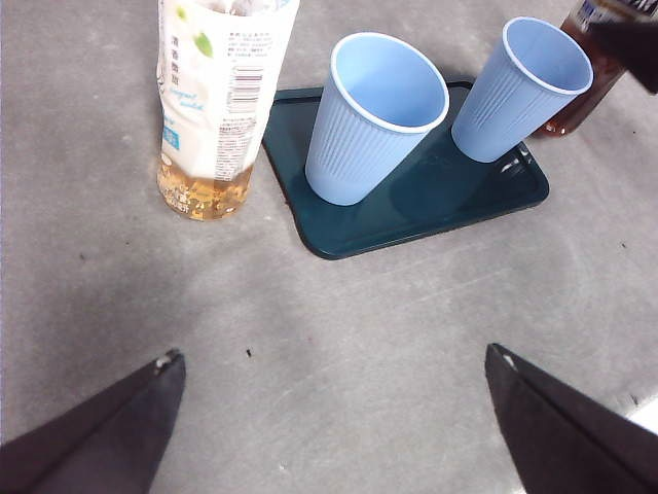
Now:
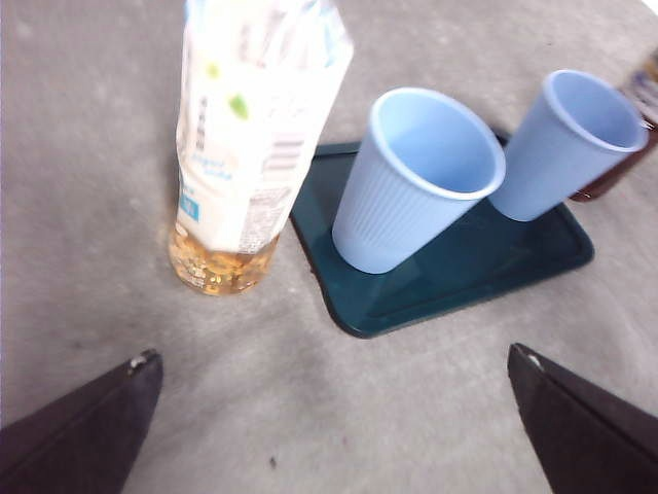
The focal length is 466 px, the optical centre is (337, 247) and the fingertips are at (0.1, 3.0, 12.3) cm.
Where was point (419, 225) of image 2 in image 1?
[377, 159]
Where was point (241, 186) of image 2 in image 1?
[212, 116]
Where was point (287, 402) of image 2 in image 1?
[261, 308]
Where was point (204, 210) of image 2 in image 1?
[183, 139]
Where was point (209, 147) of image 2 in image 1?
[182, 81]
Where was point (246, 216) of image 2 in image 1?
[218, 144]
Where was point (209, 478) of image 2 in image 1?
[196, 361]
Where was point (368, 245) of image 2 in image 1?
[334, 179]
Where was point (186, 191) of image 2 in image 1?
[167, 123]
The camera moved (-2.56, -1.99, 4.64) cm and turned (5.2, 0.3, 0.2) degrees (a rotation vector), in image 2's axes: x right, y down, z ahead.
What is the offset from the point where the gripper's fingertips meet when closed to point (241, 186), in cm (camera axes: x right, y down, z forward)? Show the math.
In image 1: (212, 116)
Lens distortion: small
With the camera's turn undone = (212, 116) rotated by (-5.2, -0.3, -0.2) degrees = (212, 161)
Disparity in x = 212 - 241 = -29 px
Pixels from centre = 212 - 337 = -125 px
Depth = (focal length * move right - pixels from centre * move ahead) / disparity = (466 * (-2.56) - (-125) * 4.64) / (-29) = (-1192.96 - (-580)) / (-29) = -612.96 / (-29) = 21.1 cm
Right of the camera = (x - centre x) * depth / focal length = (241 - 337) * 21.1 / 466 = -4.3 cm
Down from the camera = (y - centre y) * depth / focal length = (186 - 247) * 21.1 / 466 = -2.8 cm
Offset = (right, down, depth) - fingertips = (-4.3, -2.8, 21.1) - (0.1, 3.0, 12.3) = (-4.4, -5.8, 8.8) cm
Between the fingers? no
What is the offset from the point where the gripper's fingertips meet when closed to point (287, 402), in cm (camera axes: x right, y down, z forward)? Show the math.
In image 1: (261, 308)
Lens distortion: small
With the camera's turn undone = (261, 308) rotated by (-5.2, -0.3, -0.2) degrees = (258, 352)
Disparity in y = 352 - 402 = -50 px
Pixels from centre = 352 - 247 = 105 px
Depth = (focal length * move down - pixels from centre * move ahead) / disparity = (466 * (-1.99) - 105 * 4.64) / (-50) = (-927.34 - 487.2) / (-50) = -1414.54 / (-50) = 28.3 cm
Right of the camera = (x - centre x) * depth / focal length = (287 - 337) * 28.3 / 466 = -3.0 cm
Down from the camera = (y - centre y) * depth / focal length = (402 - 247) * 28.3 / 466 = 9.4 cm
Offset = (right, down, depth) - fingertips = (-3.0, 9.4, 28.3) - (0.1, 3.0, 12.3) = (-3.1, 6.4, 16.0) cm
Between the fingers? no
